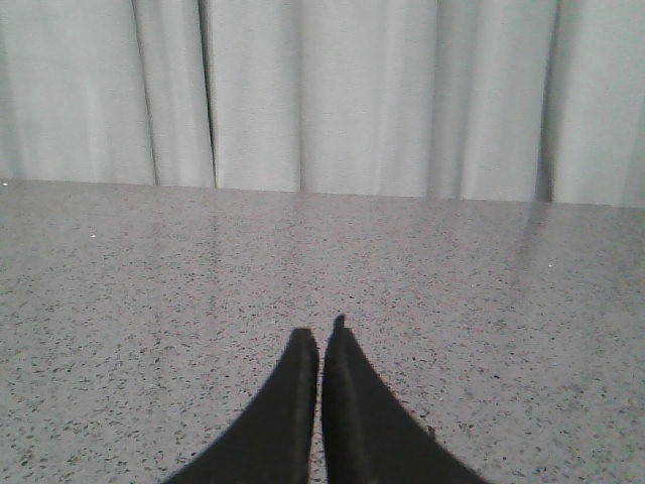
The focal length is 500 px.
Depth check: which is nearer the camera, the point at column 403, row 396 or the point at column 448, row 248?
the point at column 403, row 396
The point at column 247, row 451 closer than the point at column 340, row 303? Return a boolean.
true
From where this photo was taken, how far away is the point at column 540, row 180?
63.9 centimeters
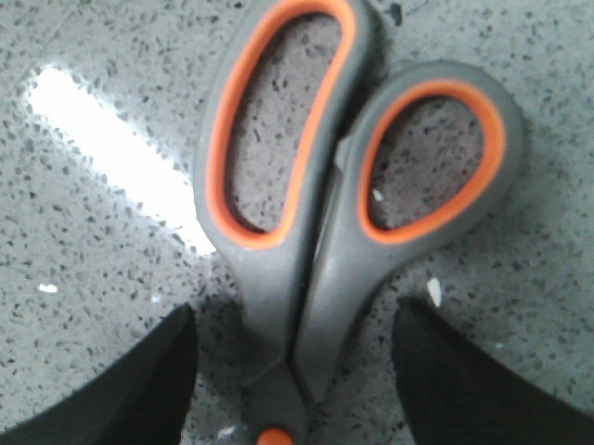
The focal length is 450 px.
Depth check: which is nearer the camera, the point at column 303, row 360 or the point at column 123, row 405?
the point at column 123, row 405
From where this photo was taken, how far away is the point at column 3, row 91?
12.7 centimeters
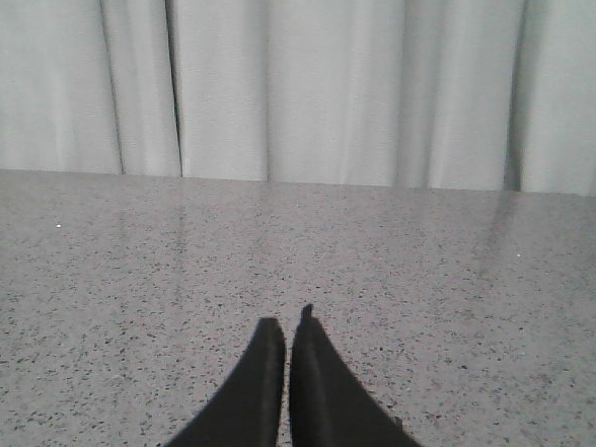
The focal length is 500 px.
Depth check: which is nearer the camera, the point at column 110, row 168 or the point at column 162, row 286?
the point at column 162, row 286
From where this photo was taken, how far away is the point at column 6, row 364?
27.2 centimeters
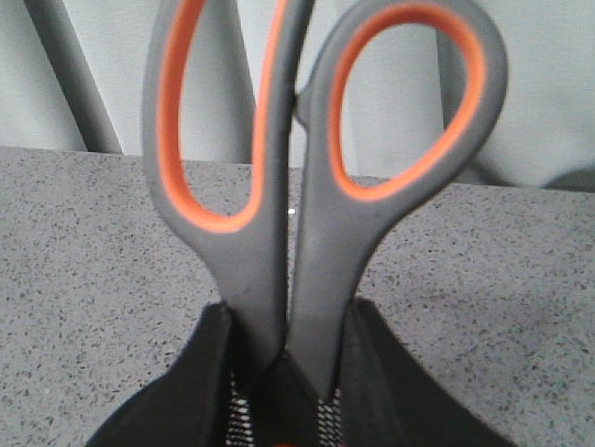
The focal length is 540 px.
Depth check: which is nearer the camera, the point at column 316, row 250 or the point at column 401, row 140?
the point at column 316, row 250
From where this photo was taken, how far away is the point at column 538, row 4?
30.6 centimeters
